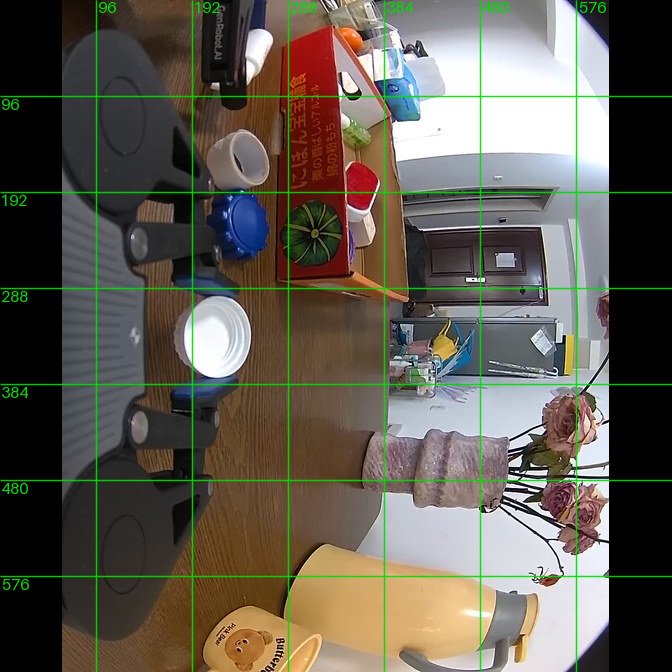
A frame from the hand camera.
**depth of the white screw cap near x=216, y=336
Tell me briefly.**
The camera is 5.2 inches from the white screw cap near x=216, y=336.

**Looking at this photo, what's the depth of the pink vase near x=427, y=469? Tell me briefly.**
Roughly 16.6 inches from the viewpoint.

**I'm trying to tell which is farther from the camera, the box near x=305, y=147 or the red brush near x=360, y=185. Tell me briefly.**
I'd go with the red brush.

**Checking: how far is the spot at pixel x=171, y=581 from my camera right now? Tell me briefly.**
Estimated at 6.2 inches.

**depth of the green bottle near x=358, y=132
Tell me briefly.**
It's about 15.6 inches away.

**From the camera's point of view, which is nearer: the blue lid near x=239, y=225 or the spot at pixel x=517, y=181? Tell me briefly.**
The blue lid near x=239, y=225 is in front.

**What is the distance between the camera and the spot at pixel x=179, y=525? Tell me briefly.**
About 2.8 inches from the camera.

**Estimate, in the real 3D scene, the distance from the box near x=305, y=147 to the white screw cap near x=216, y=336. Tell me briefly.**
It comes to 8.5 inches.

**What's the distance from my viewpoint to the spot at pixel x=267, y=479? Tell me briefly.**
Estimated at 10.4 inches.

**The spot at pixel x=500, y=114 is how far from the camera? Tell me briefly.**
Estimated at 72.9 inches.

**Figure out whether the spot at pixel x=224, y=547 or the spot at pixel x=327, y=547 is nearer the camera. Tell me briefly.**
The spot at pixel x=224, y=547 is nearer the lens.

